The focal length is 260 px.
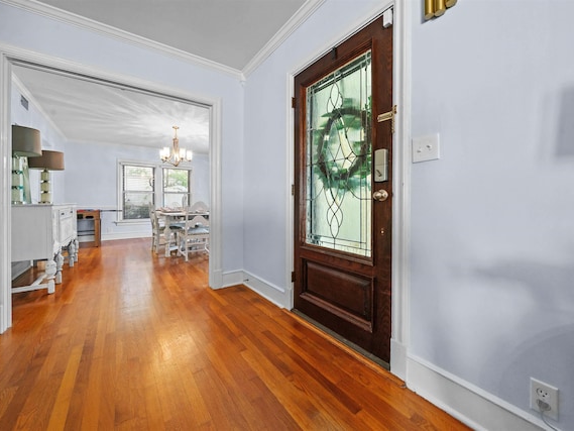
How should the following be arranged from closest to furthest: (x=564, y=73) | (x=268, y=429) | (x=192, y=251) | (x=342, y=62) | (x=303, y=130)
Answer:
(x=564, y=73)
(x=268, y=429)
(x=342, y=62)
(x=303, y=130)
(x=192, y=251)

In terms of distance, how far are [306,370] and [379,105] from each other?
5.14ft

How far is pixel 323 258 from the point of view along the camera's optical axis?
194 centimetres

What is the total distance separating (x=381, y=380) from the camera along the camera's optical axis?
4.46ft

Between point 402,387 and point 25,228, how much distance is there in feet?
10.6

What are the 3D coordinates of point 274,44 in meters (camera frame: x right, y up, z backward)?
(-0.11, 1.59, -2.40)

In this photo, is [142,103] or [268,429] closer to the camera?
[268,429]

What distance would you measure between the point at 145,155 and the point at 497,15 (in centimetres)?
750

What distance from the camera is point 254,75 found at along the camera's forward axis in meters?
2.79

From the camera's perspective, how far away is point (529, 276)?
0.93m

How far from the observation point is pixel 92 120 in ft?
15.5

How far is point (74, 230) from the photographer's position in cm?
410

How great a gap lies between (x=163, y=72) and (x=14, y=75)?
212cm

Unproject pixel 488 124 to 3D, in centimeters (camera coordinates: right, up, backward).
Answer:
(81, 37, -103)

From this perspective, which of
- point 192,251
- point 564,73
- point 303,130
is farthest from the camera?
point 192,251

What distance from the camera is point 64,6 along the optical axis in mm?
2032

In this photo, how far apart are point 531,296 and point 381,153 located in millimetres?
904

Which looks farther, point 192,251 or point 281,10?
point 192,251

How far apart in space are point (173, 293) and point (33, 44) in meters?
2.35

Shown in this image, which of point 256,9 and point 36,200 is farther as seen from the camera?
point 36,200

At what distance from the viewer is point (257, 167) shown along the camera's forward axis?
2727 millimetres

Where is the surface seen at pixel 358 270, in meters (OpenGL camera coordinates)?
(0.46, -0.35, -1.65)

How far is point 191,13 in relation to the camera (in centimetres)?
209
